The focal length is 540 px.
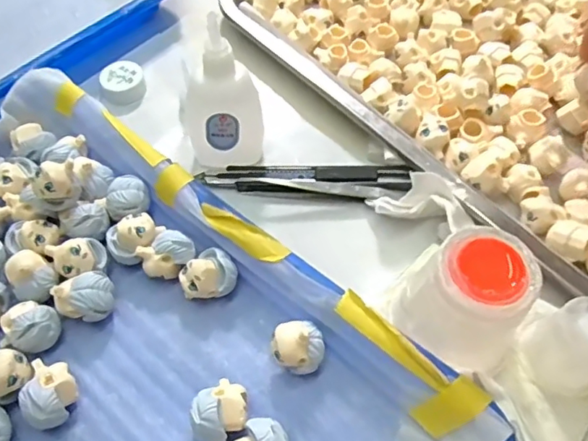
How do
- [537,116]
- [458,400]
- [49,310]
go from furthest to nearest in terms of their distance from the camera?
1. [537,116]
2. [49,310]
3. [458,400]

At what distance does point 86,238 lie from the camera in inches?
11.02

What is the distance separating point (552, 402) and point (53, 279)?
0.24 meters

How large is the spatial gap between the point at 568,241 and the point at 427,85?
0.12 m

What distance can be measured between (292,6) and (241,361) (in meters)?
0.26

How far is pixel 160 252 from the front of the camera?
27.2 cm

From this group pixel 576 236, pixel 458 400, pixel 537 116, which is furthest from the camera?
pixel 537 116

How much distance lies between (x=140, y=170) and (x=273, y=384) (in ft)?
0.45

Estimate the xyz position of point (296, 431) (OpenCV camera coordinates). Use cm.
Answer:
(0.1, 9.6, 24.7)

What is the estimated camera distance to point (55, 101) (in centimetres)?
32.3

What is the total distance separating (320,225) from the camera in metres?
0.31

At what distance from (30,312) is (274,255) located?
0.389 ft

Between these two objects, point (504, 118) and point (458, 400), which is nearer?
point (458, 400)

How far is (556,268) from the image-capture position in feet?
0.92

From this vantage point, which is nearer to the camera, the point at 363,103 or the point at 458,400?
the point at 458,400

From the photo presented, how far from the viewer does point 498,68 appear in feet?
1.16

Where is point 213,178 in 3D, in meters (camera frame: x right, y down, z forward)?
(-0.047, -0.024, 0.317)

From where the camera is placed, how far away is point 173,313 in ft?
0.90

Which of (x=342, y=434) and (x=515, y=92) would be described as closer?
(x=342, y=434)

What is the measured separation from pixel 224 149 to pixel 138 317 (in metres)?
0.11

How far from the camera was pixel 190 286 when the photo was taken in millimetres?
265

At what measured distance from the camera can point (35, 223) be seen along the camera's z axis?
0.905 ft

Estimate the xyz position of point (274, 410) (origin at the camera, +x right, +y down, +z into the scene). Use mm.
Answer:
(-9, 88, 250)
